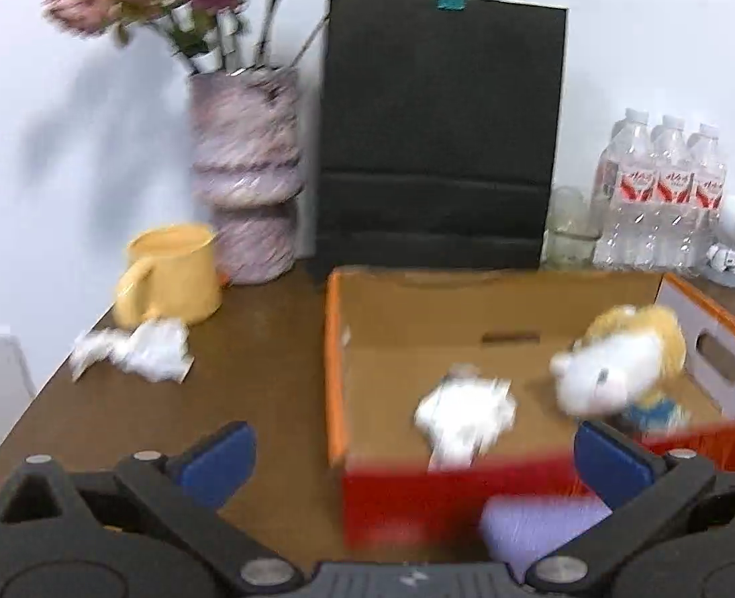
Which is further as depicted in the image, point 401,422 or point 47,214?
point 47,214

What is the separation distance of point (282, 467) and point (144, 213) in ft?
1.60

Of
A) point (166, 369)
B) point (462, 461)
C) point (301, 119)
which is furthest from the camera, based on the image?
point (301, 119)

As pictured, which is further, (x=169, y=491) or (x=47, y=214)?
(x=47, y=214)

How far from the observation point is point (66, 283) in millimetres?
703

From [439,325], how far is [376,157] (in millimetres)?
192

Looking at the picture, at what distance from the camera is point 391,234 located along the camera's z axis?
1.784ft

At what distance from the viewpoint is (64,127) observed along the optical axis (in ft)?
1.98

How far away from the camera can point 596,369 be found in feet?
1.08

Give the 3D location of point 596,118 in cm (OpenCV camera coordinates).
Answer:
(30.4, -24.6, 59.6)

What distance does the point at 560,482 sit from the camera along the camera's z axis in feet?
0.76

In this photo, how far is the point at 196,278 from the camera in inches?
18.70

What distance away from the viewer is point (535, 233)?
542 millimetres

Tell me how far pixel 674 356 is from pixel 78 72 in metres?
0.78

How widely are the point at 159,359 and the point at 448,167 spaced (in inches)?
13.58

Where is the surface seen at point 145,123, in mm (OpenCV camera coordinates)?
(-305, -235, 607)

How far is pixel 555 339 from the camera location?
46.2 centimetres

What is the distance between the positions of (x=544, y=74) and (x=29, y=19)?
71.8 cm

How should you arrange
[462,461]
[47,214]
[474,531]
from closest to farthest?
1. [462,461]
2. [474,531]
3. [47,214]

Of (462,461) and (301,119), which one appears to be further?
(301,119)

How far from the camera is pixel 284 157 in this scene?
52.6 centimetres

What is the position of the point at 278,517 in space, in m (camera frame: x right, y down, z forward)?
(-0.055, 0.128, 0.275)

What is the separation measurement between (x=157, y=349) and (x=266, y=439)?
0.478 feet
